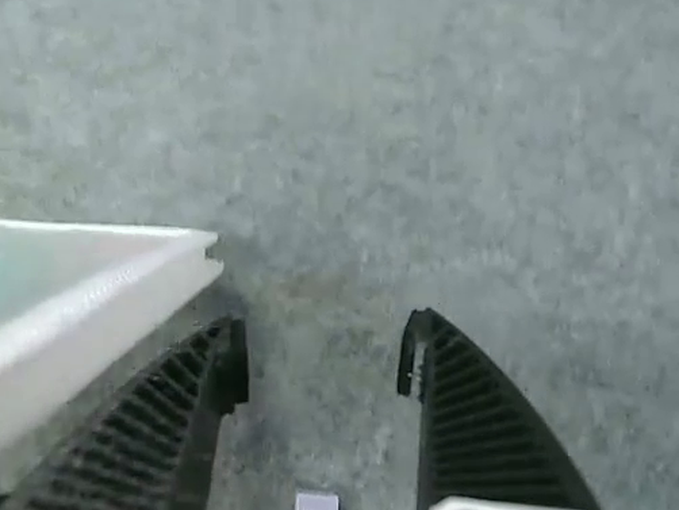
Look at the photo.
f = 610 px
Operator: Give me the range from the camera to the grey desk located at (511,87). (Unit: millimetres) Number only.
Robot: 300
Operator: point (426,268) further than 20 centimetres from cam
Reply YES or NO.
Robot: YES.
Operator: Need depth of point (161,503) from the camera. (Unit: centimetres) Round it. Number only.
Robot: 8
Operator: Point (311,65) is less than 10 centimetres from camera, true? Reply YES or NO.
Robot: NO.
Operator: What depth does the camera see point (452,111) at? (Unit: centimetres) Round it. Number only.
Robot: 29
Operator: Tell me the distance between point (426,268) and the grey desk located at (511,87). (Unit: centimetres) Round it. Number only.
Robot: 10
